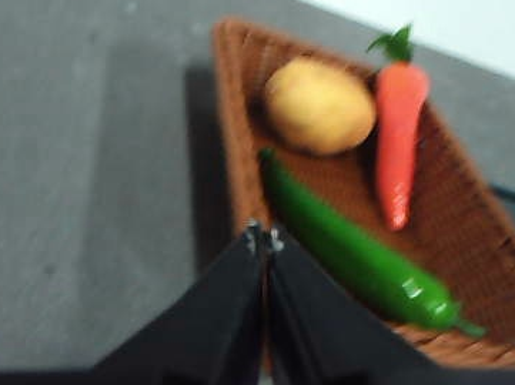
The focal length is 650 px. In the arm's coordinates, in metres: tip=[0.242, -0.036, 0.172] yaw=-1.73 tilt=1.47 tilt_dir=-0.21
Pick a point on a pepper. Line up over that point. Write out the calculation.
Pepper: pixel (404, 293)
Where the gripper would land: below the image
Error right in the image ≈ 0.131 m
Error up in the image ≈ 0.158 m
Image right, in the arm's axes = (cos(yaw), sin(yaw)) = (cos(-1.73), sin(-1.73)) = (-0.159, -0.987)
Image up, in the arm's axes = (-sin(yaw), cos(yaw)) = (0.987, -0.159)
Move = error right · image right + error up · image up = 0.131 · (-0.159, -0.987) + 0.158 · (0.987, -0.159) = (0.135, -0.154) m
New position = tip + move = (0.242, -0.036) + (0.135, -0.154) = (0.377, -0.190) m
Length of the move = √(0.135² + (-0.154)²) = 0.205 m
Lined up to begin with (within 0.02 m)? 0.205 ≥ 0.02, so no
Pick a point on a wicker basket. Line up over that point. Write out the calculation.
Wicker basket: pixel (461, 235)
Where the gripper would land: below the image
Error right in the image ≈ 0.186 m
Error up in the image ≈ 0.229 m
Image right, in the arm's axes = (cos(yaw), sin(yaw)) = (cos(-1.73), sin(-1.73)) = (-0.159, -0.987)
Image up, in the arm's axes = (-sin(yaw), cos(yaw)) = (0.987, -0.159)
Move = error right · image right + error up · image up = 0.186 · (-0.159, -0.987) + 0.229 · (0.987, -0.159) = (0.196, -0.220) m
New position = tip + move = (0.242, -0.036) + (0.196, -0.220) = (0.438, -0.256) m
Length of the move = √(0.196² + (-0.220)²) = 0.295 m
Lined up to begin with (within 0.02 m)? 0.295 ≥ 0.02, so no
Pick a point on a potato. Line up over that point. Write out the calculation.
Potato: pixel (318, 106)
Where the gripper would land: below the image
Error right in the image ≈ 0.077 m
Error up in the image ≈ 0.283 m
Image right, in the arm's axes = (cos(yaw), sin(yaw)) = (cos(-1.73), sin(-1.73)) = (-0.159, -0.987)
Image up, in the arm's axes = (-sin(yaw), cos(yaw)) = (0.987, -0.159)
Move = error right · image right + error up · image up = 0.077 · (-0.159, -0.987) + 0.283 · (0.987, -0.159) = (0.267, -0.121) m
New position = tip + move = (0.242, -0.036) + (0.267, -0.121) = (0.509, -0.157) m
Length of the move = √(0.267² + (-0.121)²) = 0.293 m
Lined up to begin with (within 0.02 m)? 0.293 ≥ 0.02, so no
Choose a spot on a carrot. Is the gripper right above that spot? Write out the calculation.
Carrot: pixel (401, 86)
Where the gripper would land: below the image
Error right in the image ≈ 0.144 m
Error up in the image ≈ 0.341 m
Image right, in the arm's axes = (cos(yaw), sin(yaw)) = (cos(-1.73), sin(-1.73)) = (-0.159, -0.987)
Image up, in the arm's axes = (-sin(yaw), cos(yaw)) = (0.987, -0.159)
Move = error right · image right + error up · image up = 0.144 · (-0.159, -0.987) + 0.341 · (0.987, -0.159) = (0.314, -0.196) m
New position = tip + move = (0.242, -0.036) + (0.314, -0.196) = (0.556, -0.232) m
Length of the move = √(0.314² + (-0.196)²) = 0.370 m
Lined up (within 0.02 m)? 0.370 ≥ 0.02, so no
